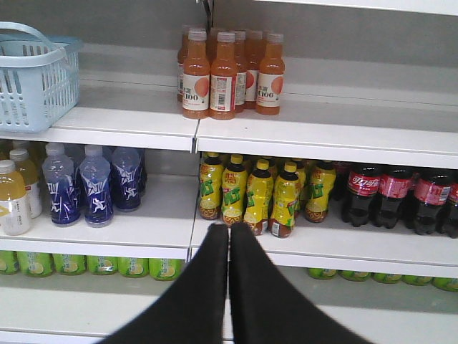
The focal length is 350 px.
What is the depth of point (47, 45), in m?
0.68
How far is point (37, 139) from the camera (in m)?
0.74
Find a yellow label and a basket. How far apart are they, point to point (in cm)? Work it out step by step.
Yellow label: pixel (287, 189), depth ≈ 87.8 cm
Basket: pixel (39, 64), depth ≈ 64.0 cm
Offset in the image plane ≈ 54.4 cm
Depth offset = 87.8 − 64.0 = 23.8 cm
Total distance = √(offset in the image plane² + depth offset²) = √(54.4² + 23.8²) = 59.4 cm
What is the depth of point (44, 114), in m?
0.70
